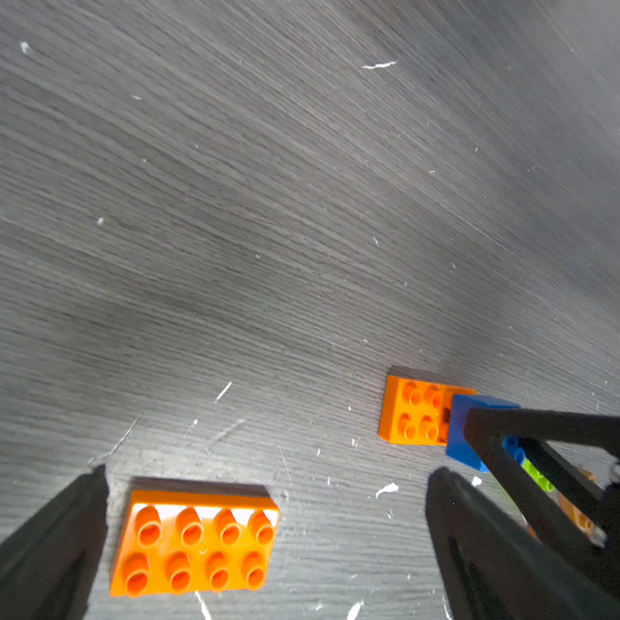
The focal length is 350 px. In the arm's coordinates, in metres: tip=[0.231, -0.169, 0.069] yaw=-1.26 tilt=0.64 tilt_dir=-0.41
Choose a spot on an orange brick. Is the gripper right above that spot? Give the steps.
Orange brick: pixel (196, 543)
Spot straight below the gripper: (200, 429)
Offset right in the picture ≈ -0.006 m
Offset up in the picture ≈ -0.037 m
Picture right, in the arm's axes = (cos(yaw), sin(yaw)) = (cos(-1.26), sin(-1.26)) = (0.306, -0.952)
Picture up, in the arm's axes = (-sin(yaw), cos(yaw)) = (0.952, 0.306)
Move = offset right * picture right + offset up * picture up = -0.006 * (0.306, -0.952) + (-0.037) * (0.952, 0.306) = (-0.037, -0.006) m
Goal = tip + move = (0.231, -0.169) + (-0.037, -0.006) = (0.194, -0.175) m
Length of the move = sqrt((-0.037)^2 + (-0.006)^2) = 0.037 m
Lined up (within 0.02 m)? 0.037 >= 0.02, so no
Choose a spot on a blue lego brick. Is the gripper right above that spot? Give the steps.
Blue lego brick: pixel (457, 448)
Spot straight below the gripper: (200, 429)
Offset right in the picture ≈ 0.129 m
Offset up in the picture ≈ -0.021 m
Picture right, in the arm's axes = (cos(yaw), sin(yaw)) = (cos(-1.26), sin(-1.26)) = (0.306, -0.952)
Picture up, in the arm's axes = (-sin(yaw), cos(yaw)) = (0.952, 0.306)
Move = offset right * picture right + offset up * picture up = 0.129 * (0.306, -0.952) + (-0.021) * (0.952, 0.306) = (0.019, -0.129) m
Goal = tip + move = (0.231, -0.169) + (0.019, -0.129) = (0.250, -0.298) m
Length of the move = sqrt(0.019^2 + (-0.129)^2) = 0.130 m
Lined up (within 0.02 m)? 0.130 >= 0.02, so no
